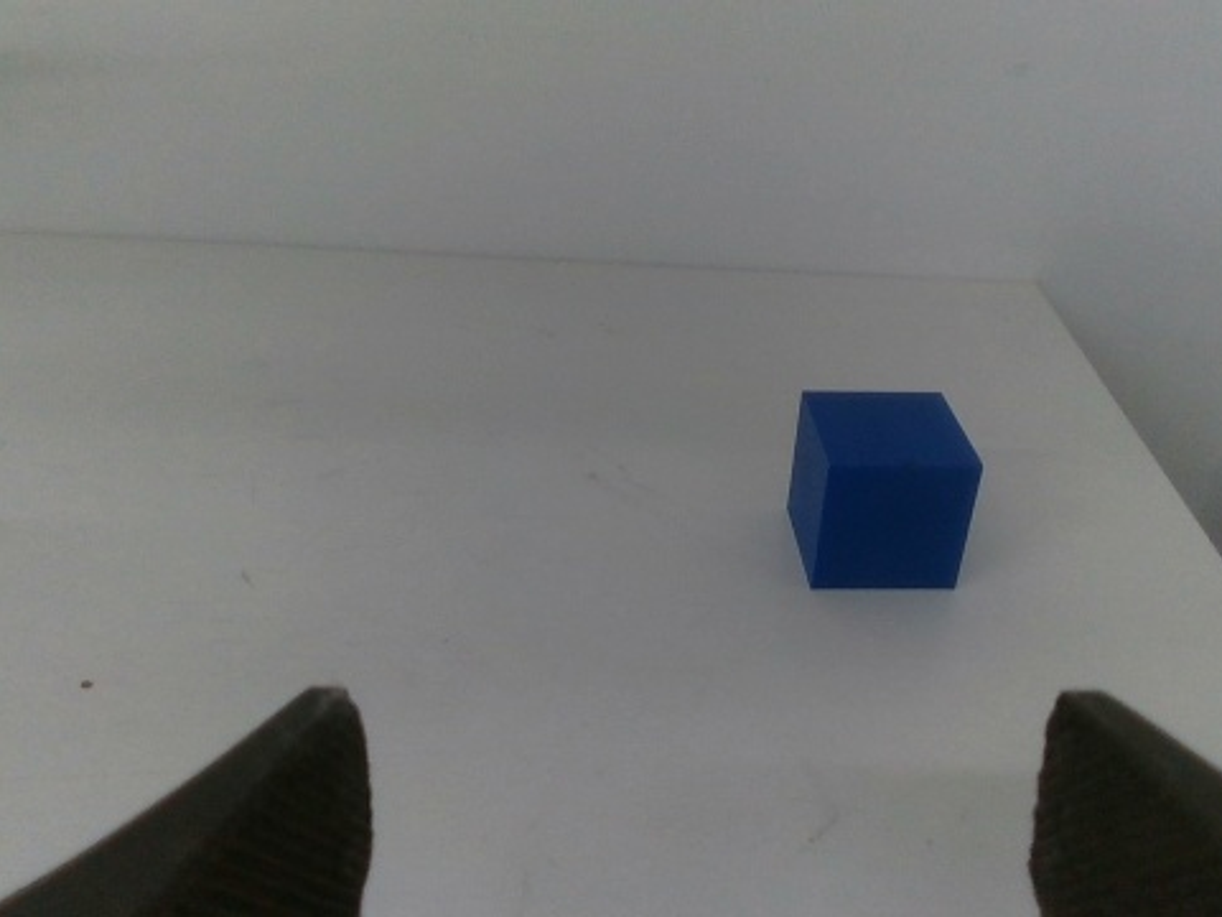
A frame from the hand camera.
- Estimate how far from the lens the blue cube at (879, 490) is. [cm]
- 38.1 centimetres
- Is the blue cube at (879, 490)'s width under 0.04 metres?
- no
